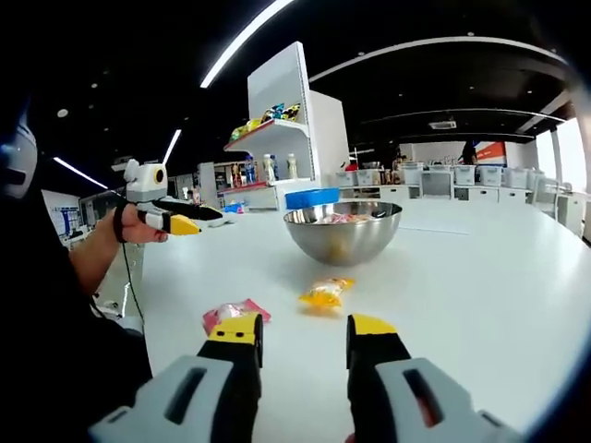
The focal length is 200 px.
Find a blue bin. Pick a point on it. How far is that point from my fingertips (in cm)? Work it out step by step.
Where the fingertips would meet: pixel (320, 301), depth ≈ 12.8 cm
Blue bin: pixel (312, 196), depth ≈ 100.0 cm
Forward = object depth - fingertip depth = 100.0 - 12.8 = 87.2 cm
Right of the fingertips ≈ 3.3 cm
Down from the fingertips ≈ -19.0 cm
Distance = sqrt(forward^2 + right^2 + down^2) = sqrt(87.2^2 + 3.3^2 + (-19.0)^2) = 89.3 cm
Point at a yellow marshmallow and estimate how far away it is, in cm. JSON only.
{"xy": [325, 293], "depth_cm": 21.5}
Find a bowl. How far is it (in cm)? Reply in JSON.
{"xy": [342, 232], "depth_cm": 24.0}
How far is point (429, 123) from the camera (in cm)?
466.2
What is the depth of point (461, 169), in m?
1.591
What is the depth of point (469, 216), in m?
0.482
